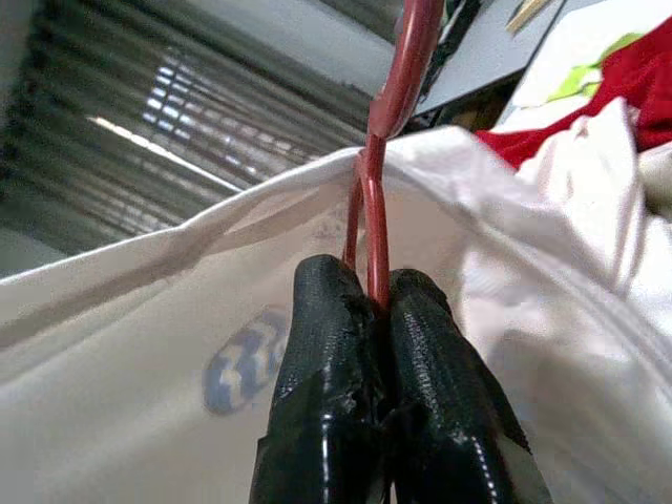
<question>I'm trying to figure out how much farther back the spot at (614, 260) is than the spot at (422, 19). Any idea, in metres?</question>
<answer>Roughly 0.127 meters.</answer>
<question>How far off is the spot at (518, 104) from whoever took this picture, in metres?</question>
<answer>Its depth is about 0.556 meters.</answer>
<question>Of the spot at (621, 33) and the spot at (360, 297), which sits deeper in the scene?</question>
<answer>The spot at (621, 33), it's more distant.</answer>
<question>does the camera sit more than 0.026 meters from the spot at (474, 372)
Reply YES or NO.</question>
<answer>YES</answer>
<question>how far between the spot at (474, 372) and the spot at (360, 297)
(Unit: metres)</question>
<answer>My estimate is 0.022 meters.</answer>
